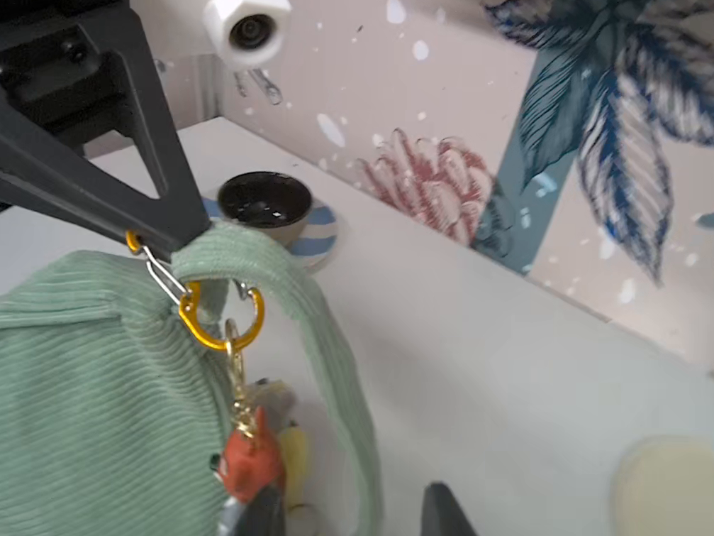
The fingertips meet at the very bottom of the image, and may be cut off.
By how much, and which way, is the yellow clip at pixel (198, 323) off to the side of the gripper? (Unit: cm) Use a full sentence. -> Compared with the fingertips, the yellow clip at pixel (198, 323) sits off to the side by 4.6cm left.
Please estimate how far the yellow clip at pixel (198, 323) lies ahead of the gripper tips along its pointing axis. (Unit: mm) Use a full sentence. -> The approach depth from the fingertips to the yellow clip at pixel (198, 323) is about 54mm.
